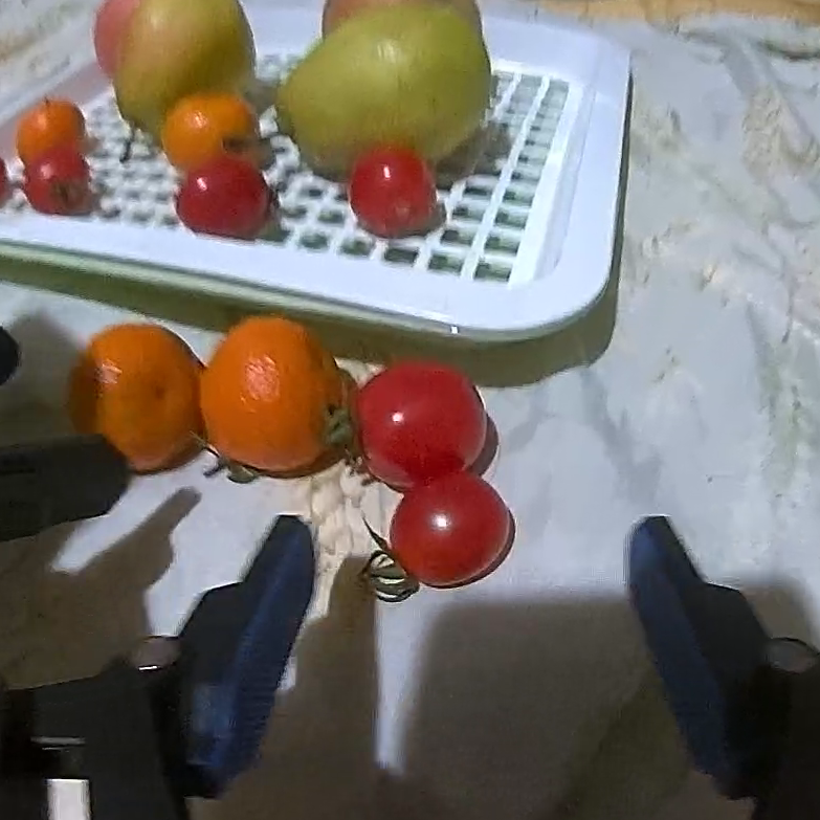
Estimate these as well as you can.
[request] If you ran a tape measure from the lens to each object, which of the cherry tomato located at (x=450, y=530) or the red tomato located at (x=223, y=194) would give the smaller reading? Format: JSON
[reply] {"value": "the cherry tomato"}
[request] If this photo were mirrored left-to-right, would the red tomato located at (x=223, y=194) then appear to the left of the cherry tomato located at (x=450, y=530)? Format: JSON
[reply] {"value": "no"}
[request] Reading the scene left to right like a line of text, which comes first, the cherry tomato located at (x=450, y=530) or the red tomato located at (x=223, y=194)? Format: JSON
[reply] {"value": "the red tomato"}
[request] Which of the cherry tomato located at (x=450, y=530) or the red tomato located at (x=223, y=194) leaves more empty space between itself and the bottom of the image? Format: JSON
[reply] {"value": "the red tomato"}
